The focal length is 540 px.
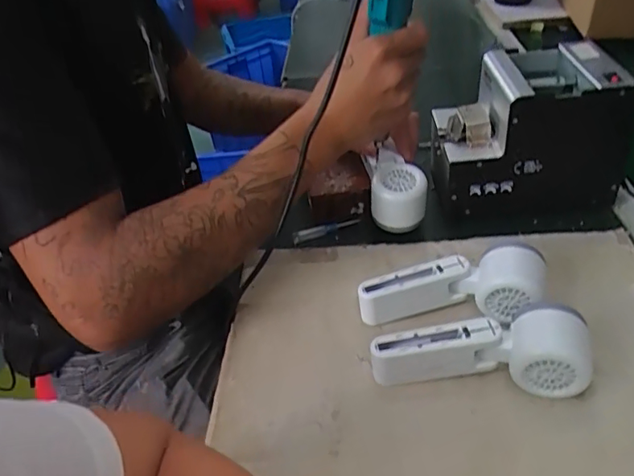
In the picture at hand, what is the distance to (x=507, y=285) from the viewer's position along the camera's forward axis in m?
0.460

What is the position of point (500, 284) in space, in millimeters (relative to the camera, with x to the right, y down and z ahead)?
(157, 40, 460)

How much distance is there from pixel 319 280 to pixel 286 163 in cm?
13.5

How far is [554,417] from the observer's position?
0.402 metres

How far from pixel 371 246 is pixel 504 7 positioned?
814 mm

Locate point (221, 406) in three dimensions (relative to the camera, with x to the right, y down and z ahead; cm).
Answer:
(-8.0, 14.1, 44.8)

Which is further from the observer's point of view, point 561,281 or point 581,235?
point 581,235

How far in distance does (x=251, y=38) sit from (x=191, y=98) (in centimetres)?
126.9

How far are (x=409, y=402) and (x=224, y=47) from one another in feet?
7.392

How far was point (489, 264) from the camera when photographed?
0.481m

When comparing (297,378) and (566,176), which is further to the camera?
(566,176)

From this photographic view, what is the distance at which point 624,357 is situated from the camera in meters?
0.431

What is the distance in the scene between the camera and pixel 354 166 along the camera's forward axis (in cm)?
61.9

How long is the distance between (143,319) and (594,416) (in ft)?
1.165

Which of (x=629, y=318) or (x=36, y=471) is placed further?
(x=629, y=318)

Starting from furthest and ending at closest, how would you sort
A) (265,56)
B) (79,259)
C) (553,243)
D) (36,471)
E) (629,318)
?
(265,56), (553,243), (629,318), (79,259), (36,471)

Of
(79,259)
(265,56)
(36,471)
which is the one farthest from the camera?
(265,56)

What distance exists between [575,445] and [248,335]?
0.278 metres

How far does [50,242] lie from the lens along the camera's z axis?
1.363 feet

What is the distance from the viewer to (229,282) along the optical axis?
68.7 centimetres

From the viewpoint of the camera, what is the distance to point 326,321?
19.61 inches

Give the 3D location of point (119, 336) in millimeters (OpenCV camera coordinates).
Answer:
(-161, 80, 437)

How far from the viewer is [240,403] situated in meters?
0.445
